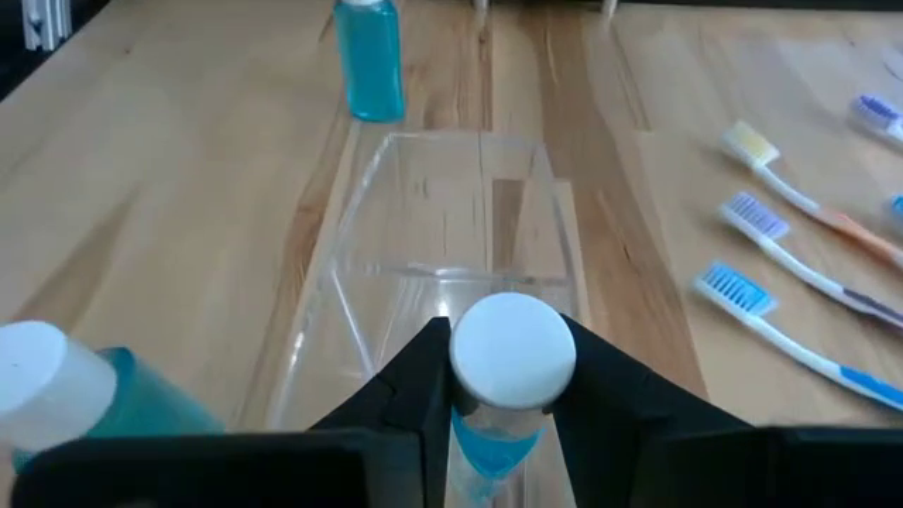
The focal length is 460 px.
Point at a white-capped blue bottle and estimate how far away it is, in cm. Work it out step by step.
Pixel: (368, 37)
Edge pixels: (343, 62), (400, 58)
Apparent size = √((400 − 343)² + (62 − 58)²) = 57 px
Actual size ≈ 3.2 cm
Distance from the camera = focal length × actual size / apparent size = 460 × 3.2 / 57 = 25.8 cm
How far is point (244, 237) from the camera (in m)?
0.228
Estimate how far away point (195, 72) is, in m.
0.312
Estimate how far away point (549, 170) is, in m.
0.261
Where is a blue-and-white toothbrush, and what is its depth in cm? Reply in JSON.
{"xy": [876, 117], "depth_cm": 28.2}
